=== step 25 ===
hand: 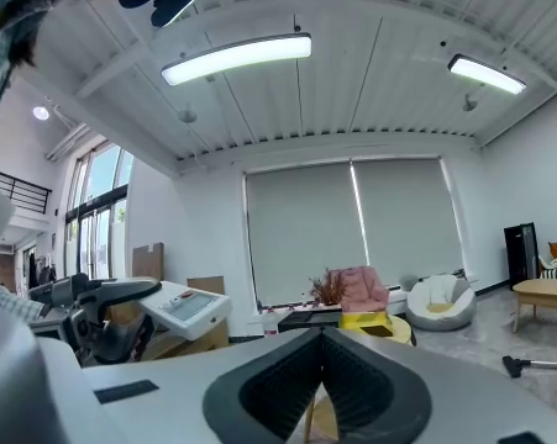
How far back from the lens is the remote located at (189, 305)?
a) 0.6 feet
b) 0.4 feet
a)
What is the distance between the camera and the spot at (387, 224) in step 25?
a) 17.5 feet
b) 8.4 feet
b)
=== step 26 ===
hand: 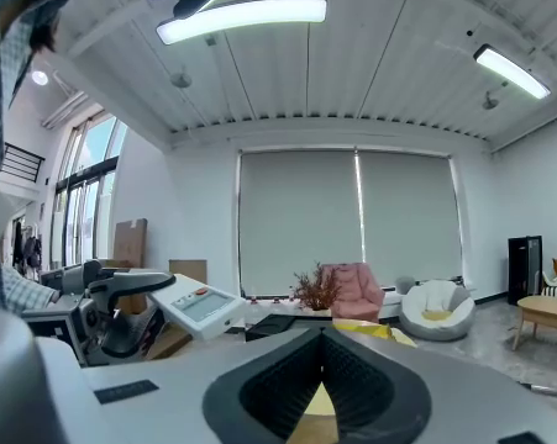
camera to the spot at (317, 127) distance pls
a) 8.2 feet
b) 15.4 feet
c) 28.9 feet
a)
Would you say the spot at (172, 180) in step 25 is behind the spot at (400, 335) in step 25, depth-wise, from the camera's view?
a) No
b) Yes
b)
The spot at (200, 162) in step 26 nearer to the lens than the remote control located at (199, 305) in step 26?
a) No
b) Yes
a)
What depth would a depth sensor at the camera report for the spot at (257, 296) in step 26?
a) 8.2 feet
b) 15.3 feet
a)
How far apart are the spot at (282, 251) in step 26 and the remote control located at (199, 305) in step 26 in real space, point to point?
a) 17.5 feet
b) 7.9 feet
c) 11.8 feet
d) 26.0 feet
b)
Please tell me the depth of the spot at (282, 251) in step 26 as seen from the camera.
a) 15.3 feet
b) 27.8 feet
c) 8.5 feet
c)
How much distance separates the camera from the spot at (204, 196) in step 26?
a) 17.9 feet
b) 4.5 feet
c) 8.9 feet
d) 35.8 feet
c)
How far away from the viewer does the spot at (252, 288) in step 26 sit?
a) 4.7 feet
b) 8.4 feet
b)
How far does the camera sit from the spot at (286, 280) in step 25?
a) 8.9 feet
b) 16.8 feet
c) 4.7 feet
a)
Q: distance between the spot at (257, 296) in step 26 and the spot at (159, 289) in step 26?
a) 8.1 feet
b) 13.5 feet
a)
